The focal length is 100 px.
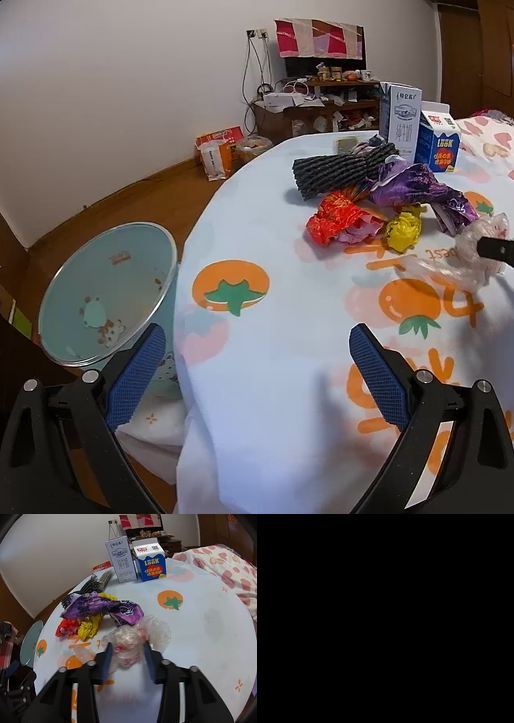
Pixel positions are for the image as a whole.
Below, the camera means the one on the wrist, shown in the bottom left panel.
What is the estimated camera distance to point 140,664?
129 millimetres

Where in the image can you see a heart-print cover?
[224, 562]

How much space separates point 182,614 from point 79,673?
0.175 m

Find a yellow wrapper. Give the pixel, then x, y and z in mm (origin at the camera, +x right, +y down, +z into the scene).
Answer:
(88, 628), at (-70, 16, 171)

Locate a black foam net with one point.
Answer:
[90,586]

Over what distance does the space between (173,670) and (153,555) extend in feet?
0.785

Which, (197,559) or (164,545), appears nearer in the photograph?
(197,559)

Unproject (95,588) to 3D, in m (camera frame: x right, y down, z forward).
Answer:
(-0.066, -0.065, 0.194)

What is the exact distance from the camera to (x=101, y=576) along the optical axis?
32.0 cm

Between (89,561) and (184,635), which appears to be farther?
(89,561)

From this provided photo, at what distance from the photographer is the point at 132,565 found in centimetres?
23.7

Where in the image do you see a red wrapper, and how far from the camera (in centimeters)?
(67, 626), 18.3 centimeters

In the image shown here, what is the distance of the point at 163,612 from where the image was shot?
174 millimetres

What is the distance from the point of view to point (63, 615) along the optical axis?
15.5cm

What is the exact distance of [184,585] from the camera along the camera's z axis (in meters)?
0.200

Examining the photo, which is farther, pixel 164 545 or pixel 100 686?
pixel 164 545

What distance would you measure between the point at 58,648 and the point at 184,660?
24.8 centimetres

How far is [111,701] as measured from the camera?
10.2 cm

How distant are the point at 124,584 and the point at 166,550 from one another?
2.059 m

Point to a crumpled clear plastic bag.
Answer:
(128, 641)

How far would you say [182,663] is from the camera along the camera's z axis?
0.366 feet

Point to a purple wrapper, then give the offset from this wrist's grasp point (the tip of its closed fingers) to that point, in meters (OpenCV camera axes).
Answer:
[100,607], offset (-0.044, -0.055, 0.023)

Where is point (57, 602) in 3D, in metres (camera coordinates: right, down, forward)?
(-1.513, -0.365, 1.772)
